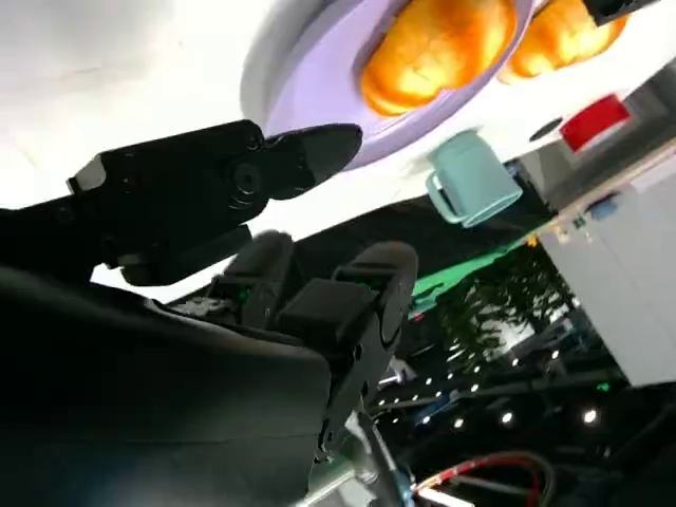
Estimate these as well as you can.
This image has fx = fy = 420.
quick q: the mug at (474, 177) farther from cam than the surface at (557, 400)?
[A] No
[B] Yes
A
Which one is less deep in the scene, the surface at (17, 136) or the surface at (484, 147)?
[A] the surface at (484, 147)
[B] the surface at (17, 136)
B
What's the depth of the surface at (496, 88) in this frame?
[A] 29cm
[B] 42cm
B
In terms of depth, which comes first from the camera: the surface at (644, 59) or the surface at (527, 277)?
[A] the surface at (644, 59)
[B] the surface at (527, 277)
A
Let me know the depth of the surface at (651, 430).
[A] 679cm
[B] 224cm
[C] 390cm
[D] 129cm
C
